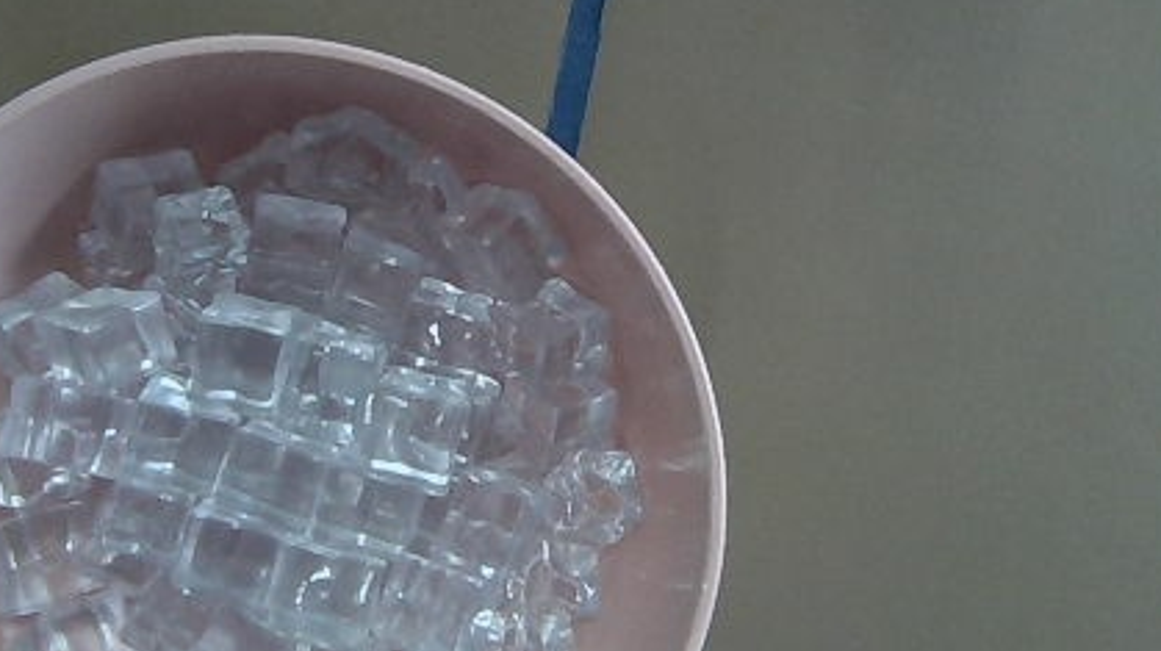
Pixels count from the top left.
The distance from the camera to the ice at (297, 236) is 32 cm.
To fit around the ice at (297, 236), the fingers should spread 2 cm.
